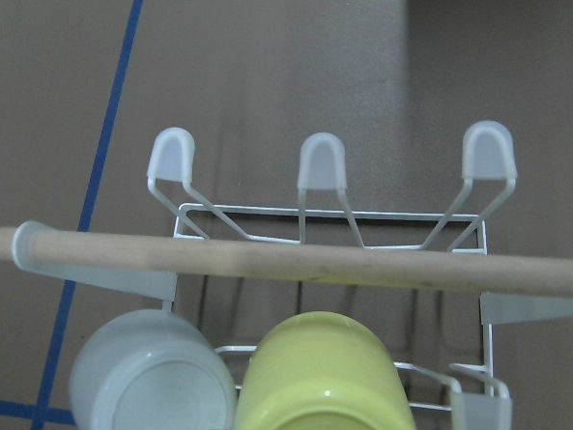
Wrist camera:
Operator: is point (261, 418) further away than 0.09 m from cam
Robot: yes
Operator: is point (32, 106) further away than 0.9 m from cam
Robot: no
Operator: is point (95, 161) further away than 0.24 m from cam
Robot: yes
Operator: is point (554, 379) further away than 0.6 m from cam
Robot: no
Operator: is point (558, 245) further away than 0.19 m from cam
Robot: yes
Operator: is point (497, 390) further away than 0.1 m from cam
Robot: yes
